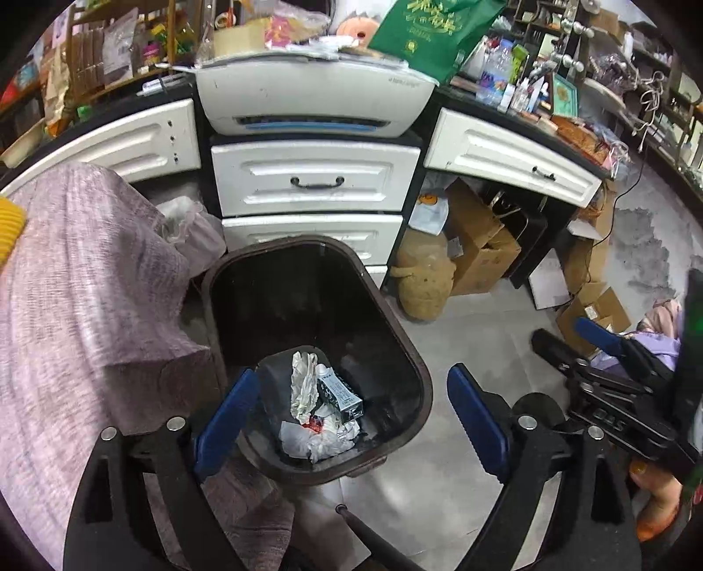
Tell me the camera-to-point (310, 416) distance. 480 mm
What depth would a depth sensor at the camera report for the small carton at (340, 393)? 470 mm
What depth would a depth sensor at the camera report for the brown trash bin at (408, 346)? 298 mm
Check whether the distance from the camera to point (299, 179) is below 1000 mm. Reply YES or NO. YES
